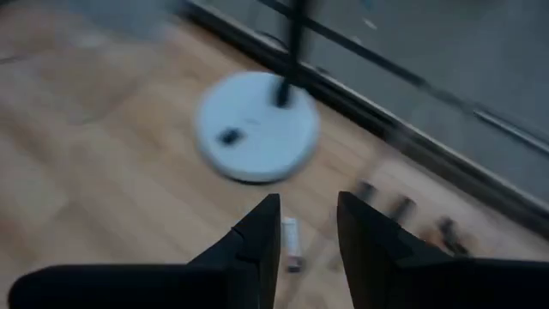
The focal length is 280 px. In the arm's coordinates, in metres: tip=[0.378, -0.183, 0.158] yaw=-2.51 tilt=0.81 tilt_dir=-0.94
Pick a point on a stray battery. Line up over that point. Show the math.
Stray battery: at (292, 242)
Going straight down, the gripper lands at: (285, 253)
Gap right in the picture ≈ 0.006 m
Gap up in the picture ≈ 0.009 m
Picture right, in the arm's axes = (cos(yaw), sin(yaw)) = (cos(-2.51), sin(-2.51)) = (-0.807, -0.590)
Picture up, in the arm's axes = (-sin(yaw), cos(yaw)) = (0.590, -0.807)
Move = gap right × picture right + gap up × picture up = 0.006 × (-0.807, -0.590) + 0.009 × (0.590, -0.807) = (0.000, -0.011) m
New position = tip + move = (0.378, -0.183) + (0.000, -0.011) = (0.378, -0.194) m
Length of the move = √(0.000² + (-0.011)²) = 0.011 m
Lined up already (within 0.02 m)? 0.011 < 0.02, so yes
